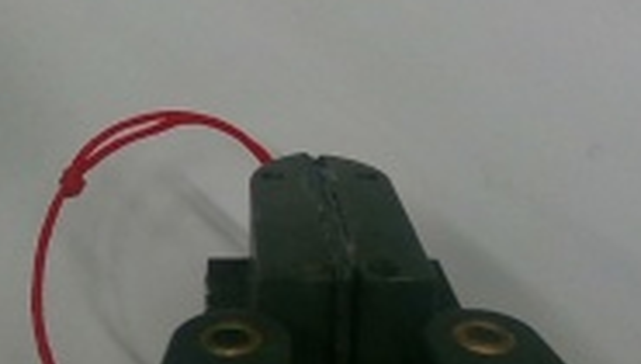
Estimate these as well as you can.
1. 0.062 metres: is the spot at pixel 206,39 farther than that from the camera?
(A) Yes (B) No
A
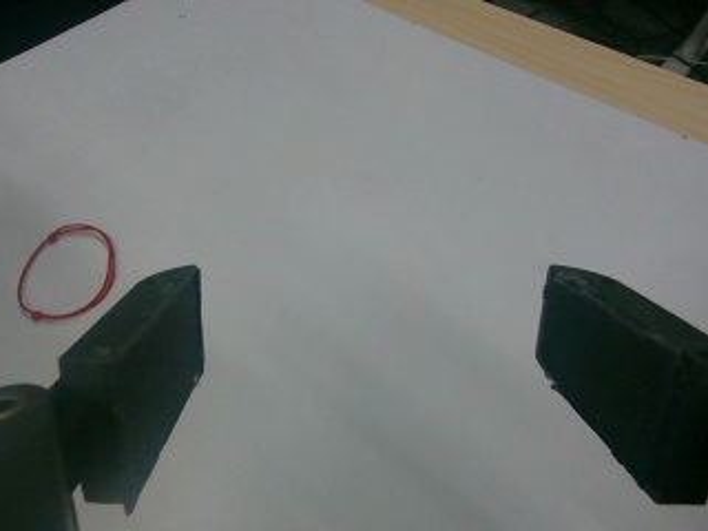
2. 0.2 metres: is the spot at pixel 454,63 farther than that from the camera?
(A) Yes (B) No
A
